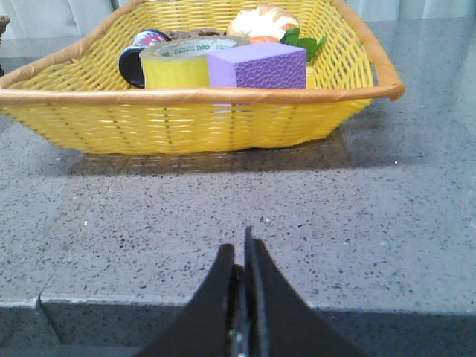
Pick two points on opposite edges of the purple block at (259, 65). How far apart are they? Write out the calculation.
Real span ≈ 8.0 cm
Endpoints: (208, 65), (306, 65)
Apparent span = 306 − 208 = 98 px
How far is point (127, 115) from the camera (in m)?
0.257
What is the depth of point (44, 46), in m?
0.673
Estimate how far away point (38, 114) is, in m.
0.262
